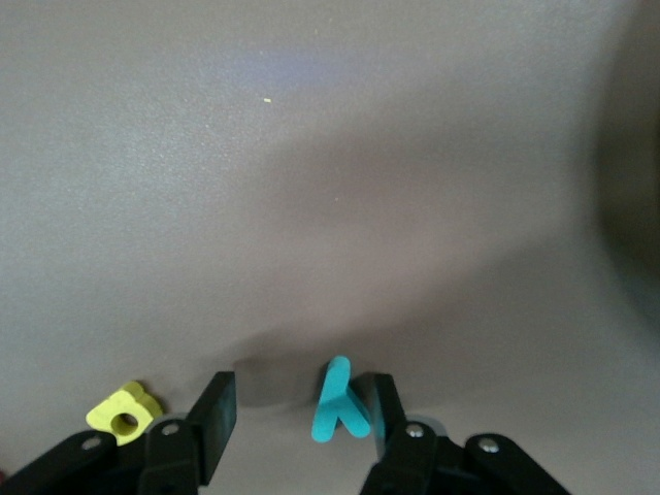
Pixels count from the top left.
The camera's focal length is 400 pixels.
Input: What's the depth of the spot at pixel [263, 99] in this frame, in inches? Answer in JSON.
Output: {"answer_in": 5.3}
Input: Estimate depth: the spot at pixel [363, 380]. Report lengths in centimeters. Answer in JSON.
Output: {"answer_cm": 15.9}
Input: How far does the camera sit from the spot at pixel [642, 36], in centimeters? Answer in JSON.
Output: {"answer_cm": 12.6}
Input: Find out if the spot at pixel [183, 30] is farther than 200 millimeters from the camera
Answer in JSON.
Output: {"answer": false}
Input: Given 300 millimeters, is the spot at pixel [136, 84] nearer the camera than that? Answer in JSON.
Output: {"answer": true}
